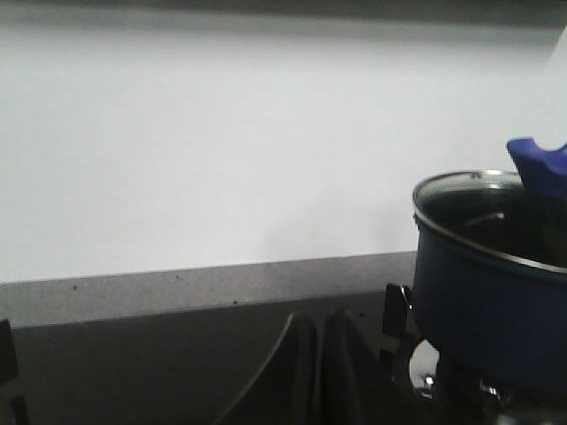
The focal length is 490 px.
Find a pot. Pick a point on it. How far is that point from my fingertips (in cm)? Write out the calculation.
Where the fingertips would meet: pixel (319, 348), depth ≈ 11.6 cm
Pot: pixel (526, 292), depth ≈ 26.3 cm
Forward = object depth - fingertip depth = 26.3 - 11.6 = 14.7 cm
Right of the fingertips ≈ 10.9 cm
Down from the fingertips ≈ 1.2 cm
Total distance = sqrt(forward^2 + right^2 + down^2) = sqrt(14.7^2 + 10.9^2 + 1.2^2) = 18.3 cm
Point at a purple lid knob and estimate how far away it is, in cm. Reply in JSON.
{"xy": [551, 173], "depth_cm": 29.3}
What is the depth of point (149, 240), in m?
0.533
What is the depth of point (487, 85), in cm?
58.1
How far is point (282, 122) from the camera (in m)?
0.529
